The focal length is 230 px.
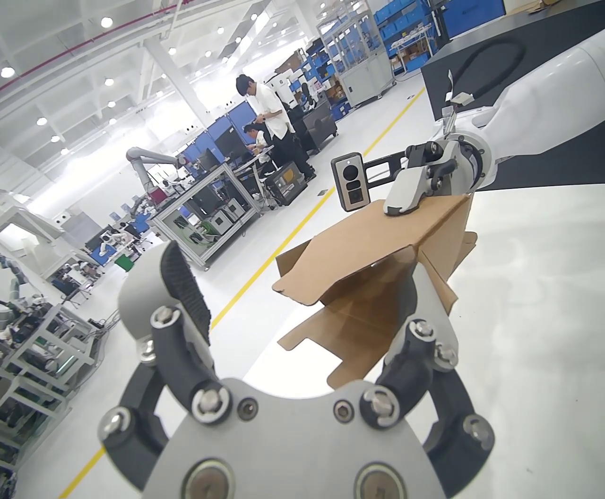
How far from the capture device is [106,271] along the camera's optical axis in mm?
6582

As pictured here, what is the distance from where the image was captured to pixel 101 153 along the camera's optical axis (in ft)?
19.724

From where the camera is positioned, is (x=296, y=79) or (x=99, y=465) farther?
(x=296, y=79)

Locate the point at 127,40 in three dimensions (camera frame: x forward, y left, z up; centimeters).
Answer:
(462.6, 381.3, 479.6)

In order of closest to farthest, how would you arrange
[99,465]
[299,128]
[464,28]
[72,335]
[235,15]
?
[99,465]
[72,335]
[299,128]
[464,28]
[235,15]

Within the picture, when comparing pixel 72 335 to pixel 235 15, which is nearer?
pixel 72 335

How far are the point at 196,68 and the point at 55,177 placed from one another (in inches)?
197.42

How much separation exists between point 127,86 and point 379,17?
22.068ft

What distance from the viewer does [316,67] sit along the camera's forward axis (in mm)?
6007

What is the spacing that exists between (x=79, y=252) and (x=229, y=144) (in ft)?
19.646

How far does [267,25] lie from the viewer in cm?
638.7

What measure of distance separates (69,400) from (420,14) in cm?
940.9

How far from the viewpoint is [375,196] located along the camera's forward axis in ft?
7.006

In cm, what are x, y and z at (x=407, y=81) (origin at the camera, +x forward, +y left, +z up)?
(487.5, -253.0, 385.9)

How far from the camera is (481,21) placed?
4.366 meters

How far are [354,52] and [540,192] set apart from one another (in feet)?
21.206

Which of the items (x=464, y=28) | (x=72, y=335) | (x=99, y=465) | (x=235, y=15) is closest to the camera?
(x=99, y=465)

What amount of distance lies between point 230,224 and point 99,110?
637.8 cm

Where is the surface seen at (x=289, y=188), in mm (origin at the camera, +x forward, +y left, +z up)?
(3131, 82, 876)

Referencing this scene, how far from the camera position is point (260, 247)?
2.608 meters

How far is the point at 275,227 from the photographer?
275.8 centimetres

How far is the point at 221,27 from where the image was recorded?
240.01 inches
